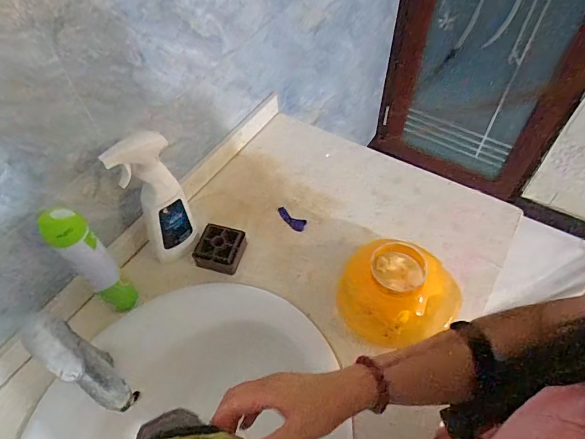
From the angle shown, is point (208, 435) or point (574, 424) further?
point (208, 435)

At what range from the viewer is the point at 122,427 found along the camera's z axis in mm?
615

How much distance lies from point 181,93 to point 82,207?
266 millimetres

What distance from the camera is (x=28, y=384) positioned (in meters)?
0.639

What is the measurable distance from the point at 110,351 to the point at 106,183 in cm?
27.2

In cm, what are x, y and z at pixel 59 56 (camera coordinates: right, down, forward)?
(-29.7, -20.8, 52.3)

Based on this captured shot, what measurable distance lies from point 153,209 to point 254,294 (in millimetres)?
223

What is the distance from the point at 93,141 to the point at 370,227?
0.522 meters

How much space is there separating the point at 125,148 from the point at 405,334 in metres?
0.499

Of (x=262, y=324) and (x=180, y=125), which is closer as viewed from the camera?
(x=262, y=324)

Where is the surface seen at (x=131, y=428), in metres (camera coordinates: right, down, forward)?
(-0.241, 0.312, 0.612)

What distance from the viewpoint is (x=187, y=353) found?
666 millimetres

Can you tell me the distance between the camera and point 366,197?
0.876 m

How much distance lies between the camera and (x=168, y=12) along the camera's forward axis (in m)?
0.649

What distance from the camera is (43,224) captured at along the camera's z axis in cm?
51.2

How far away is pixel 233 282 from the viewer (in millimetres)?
731

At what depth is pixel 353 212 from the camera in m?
0.849

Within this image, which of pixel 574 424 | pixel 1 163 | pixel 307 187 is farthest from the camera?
pixel 307 187

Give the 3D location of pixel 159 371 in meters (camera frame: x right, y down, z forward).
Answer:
(-0.212, 0.241, 0.652)

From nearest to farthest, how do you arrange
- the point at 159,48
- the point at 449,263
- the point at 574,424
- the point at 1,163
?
the point at 574,424
the point at 1,163
the point at 159,48
the point at 449,263

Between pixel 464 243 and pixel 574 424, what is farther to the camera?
pixel 464 243

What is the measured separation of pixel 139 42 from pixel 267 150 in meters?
0.403

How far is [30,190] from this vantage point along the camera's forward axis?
56.0 centimetres
